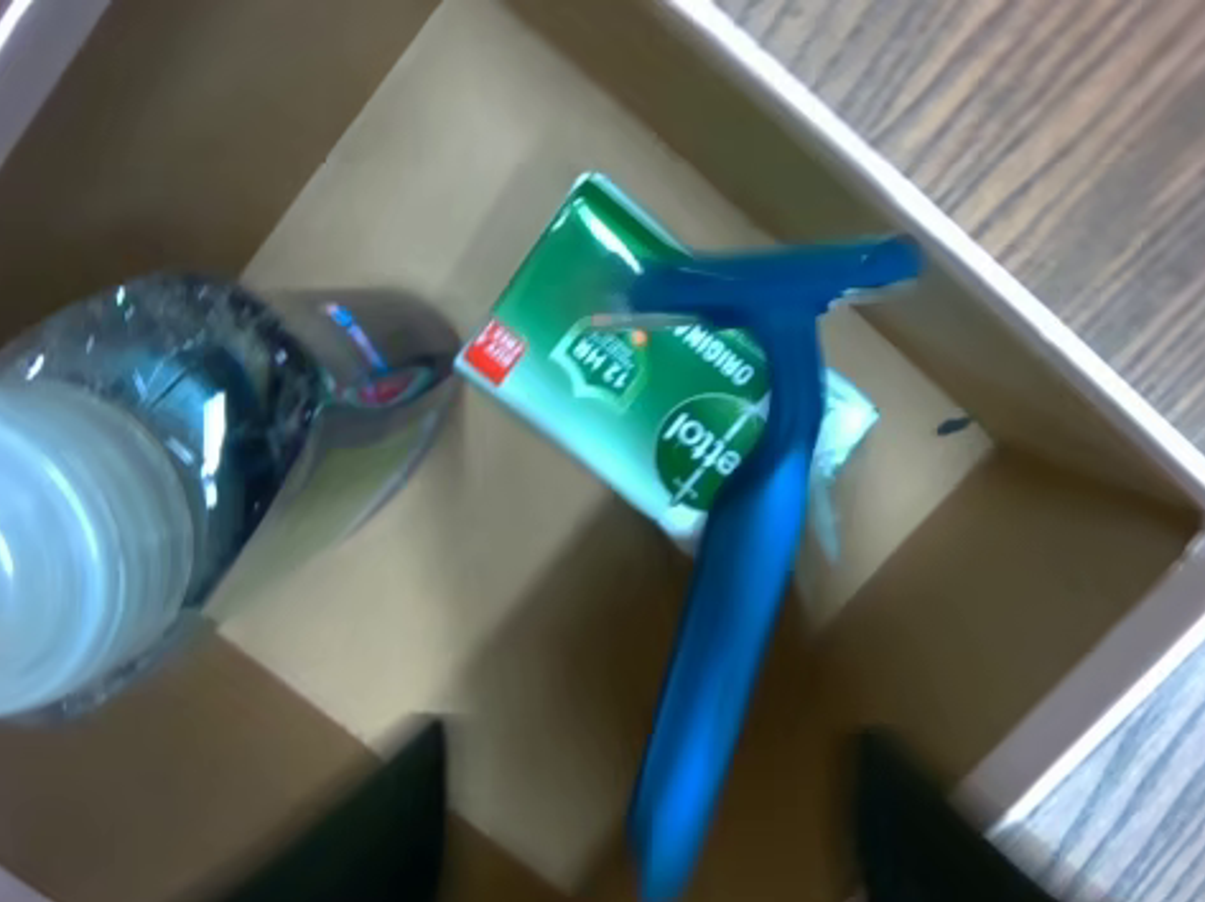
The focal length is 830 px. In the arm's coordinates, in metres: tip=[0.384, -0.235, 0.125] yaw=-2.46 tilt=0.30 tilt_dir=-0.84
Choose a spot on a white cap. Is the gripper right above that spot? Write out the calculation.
White cap: at (16, 523)
Going straight down, the gripper lands at: (658, 534)
Error right in the picture ≈ -0.074 m
Error up in the picture ≈ 0.026 m
Picture right, in the arm's axes = (cos(yaw), sin(yaw)) = (cos(-2.46), sin(-2.46)) = (-0.777, -0.630)
Picture up, in the arm's axes = (-sin(yaw), cos(yaw)) = (0.630, -0.777)
Move = error right × picture right + error up × picture up = -0.074 × (-0.777, -0.630) + 0.026 × (0.630, -0.777) = (0.074, 0.026) m
Target = tip + move = (0.384, -0.235) + (0.074, 0.026) = (0.458, -0.209) m
Length of the move = √(0.074² + 0.026²) = 0.078 m
Lined up (within 0.02 m)? 0.078 ≥ 0.02, so no
